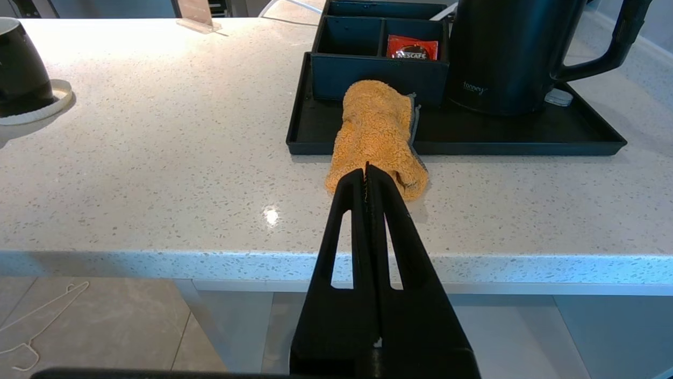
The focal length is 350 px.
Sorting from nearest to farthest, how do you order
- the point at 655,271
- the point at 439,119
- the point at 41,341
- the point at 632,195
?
the point at 655,271, the point at 632,195, the point at 439,119, the point at 41,341

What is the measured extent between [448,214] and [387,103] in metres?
0.116

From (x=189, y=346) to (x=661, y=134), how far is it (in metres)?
1.181

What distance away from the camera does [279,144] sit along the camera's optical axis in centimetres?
37.2

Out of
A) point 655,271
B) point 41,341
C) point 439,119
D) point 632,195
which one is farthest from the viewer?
point 41,341

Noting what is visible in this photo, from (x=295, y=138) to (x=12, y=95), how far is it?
0.343 metres

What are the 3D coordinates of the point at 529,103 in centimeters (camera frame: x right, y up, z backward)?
(22.3, 9.9, -39.7)

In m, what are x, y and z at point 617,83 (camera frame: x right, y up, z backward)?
(0.378, 0.142, -0.461)

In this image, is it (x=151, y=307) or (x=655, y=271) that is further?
(x=151, y=307)

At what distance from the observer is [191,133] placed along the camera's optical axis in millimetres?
391

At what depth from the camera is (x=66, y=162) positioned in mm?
357

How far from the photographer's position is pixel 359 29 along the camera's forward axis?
0.463 meters

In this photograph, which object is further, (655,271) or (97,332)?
(97,332)

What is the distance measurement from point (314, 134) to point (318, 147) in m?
0.036

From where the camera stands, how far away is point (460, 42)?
0.388 m

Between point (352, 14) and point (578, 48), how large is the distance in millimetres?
353

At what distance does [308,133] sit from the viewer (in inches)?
15.02

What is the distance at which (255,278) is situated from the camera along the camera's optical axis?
11.32 inches

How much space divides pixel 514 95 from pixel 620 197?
147mm

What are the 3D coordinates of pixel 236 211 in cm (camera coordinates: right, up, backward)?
(-8.8, -1.9, -30.3)

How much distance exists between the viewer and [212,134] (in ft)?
1.273

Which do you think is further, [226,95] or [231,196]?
[226,95]

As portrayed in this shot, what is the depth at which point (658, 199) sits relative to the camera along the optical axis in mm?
308
